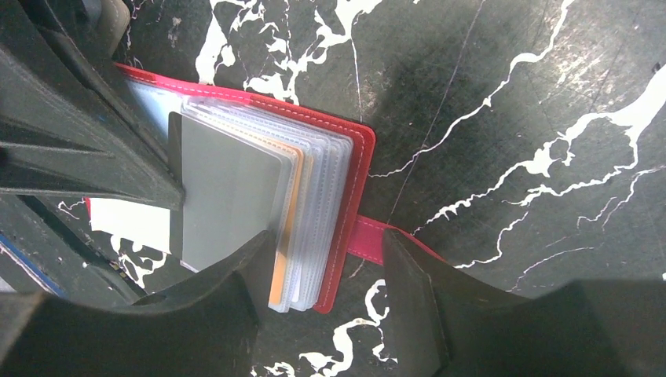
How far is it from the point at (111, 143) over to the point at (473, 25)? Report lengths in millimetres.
approx 142 mm

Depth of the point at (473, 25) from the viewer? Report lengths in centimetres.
Its depth is about 11.2 cm.

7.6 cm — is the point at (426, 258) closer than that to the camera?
No

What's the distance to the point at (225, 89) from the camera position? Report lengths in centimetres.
15.3 cm.

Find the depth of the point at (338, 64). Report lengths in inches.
Roughly 5.2 in from the viewpoint.

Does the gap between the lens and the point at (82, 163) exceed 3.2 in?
Yes

